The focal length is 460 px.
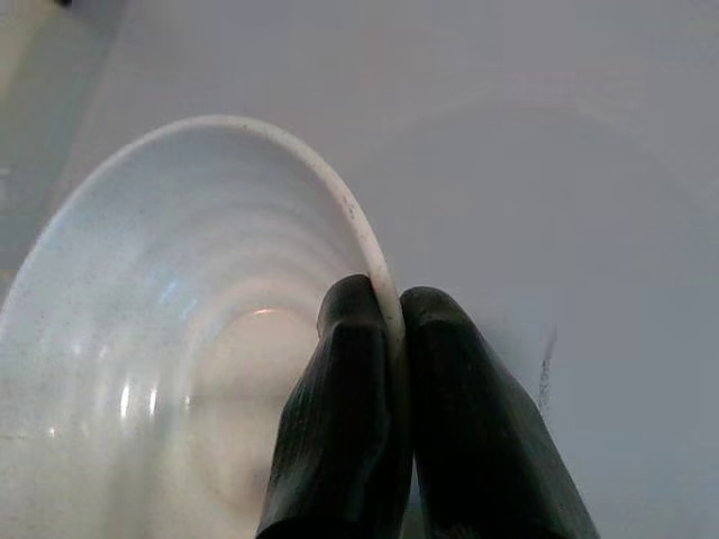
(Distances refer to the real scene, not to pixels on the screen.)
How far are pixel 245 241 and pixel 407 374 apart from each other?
0.303ft

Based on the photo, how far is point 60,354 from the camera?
0.539 feet

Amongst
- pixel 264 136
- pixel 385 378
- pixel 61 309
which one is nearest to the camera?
pixel 385 378

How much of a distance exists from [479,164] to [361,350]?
105mm

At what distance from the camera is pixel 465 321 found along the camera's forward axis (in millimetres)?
77

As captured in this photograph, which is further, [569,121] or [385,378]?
[569,121]

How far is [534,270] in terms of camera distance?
134 millimetres

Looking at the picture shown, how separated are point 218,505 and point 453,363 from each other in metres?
0.120

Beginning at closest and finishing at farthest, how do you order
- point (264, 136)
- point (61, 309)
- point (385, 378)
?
1. point (385, 378)
2. point (264, 136)
3. point (61, 309)

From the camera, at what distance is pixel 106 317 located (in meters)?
0.168

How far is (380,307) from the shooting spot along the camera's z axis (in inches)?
3.23

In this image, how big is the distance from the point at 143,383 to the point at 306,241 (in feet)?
0.288

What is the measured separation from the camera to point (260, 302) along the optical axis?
6.05 inches

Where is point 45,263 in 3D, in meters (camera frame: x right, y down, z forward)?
(-0.107, -0.001, 0.156)

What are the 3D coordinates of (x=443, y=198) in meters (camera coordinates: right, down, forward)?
(0.029, -0.023, 0.155)

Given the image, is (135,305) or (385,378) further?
(135,305)

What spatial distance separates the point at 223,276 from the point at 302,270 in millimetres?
34

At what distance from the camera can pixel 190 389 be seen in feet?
0.540

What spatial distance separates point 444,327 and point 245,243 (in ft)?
0.308

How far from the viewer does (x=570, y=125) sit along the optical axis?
0.459ft

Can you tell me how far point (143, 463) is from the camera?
0.530 ft

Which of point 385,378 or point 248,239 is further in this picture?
point 248,239

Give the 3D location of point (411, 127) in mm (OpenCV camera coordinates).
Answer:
(21, -53, 174)
